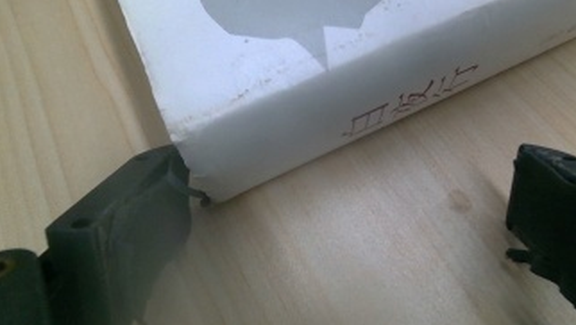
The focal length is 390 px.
[request] How long would a straight line from the point at x=63, y=100 to the book at x=294, y=36 be?
a) 1.9 inches b) 6.1 inches c) 3.4 inches
[reply] c
[request] i need the depth for the book at x=294, y=36
a) 27.6 inches b) 6.4 inches c) 13.3 inches d) 3.1 inches
[reply] d
[request] What's the camera depth reading for the point at x=272, y=202?
a) 4.2 inches b) 6.8 inches c) 2.5 inches d) 11.2 inches
[reply] a
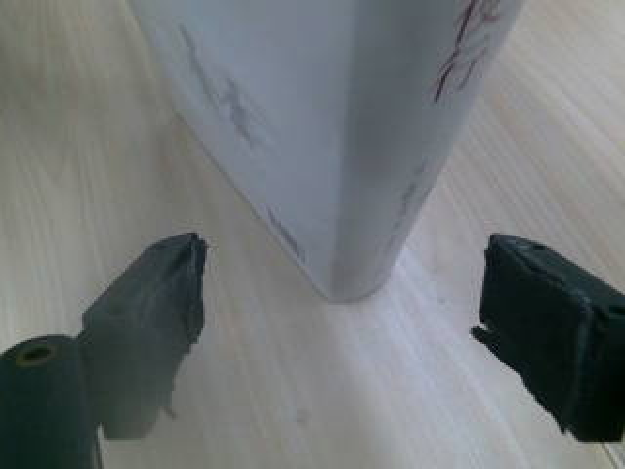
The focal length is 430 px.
[request] How long would a straight line from the point at x=129, y=350 to the point at x=51, y=192 be?
a) 15.8 inches b) 8.2 inches c) 59.4 inches d) 30.7 inches
[reply] b
[request] i need the depth for the point at x=223, y=180
a) 14.0 inches b) 9.3 inches c) 21.1 inches
[reply] b
[request] What's the camera depth reading for the point at x=51, y=192?
a) 9.2 inches b) 5.4 inches
[reply] a
